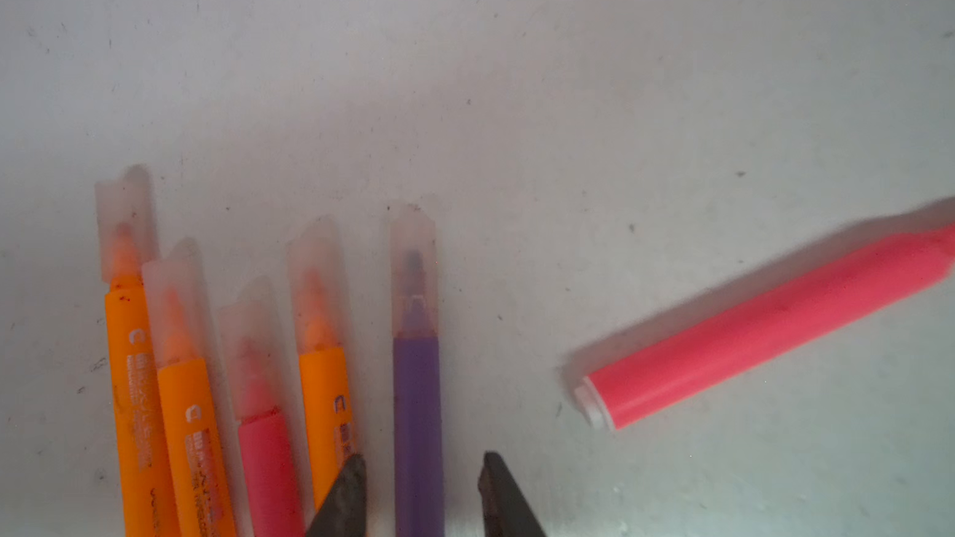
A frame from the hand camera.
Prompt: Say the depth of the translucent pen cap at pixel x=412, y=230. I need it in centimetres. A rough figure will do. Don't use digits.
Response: fifteen centimetres

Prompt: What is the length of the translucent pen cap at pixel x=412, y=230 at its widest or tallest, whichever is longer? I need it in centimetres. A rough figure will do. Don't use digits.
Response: four centimetres

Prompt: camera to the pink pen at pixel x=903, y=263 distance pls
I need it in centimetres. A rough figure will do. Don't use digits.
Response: eleven centimetres

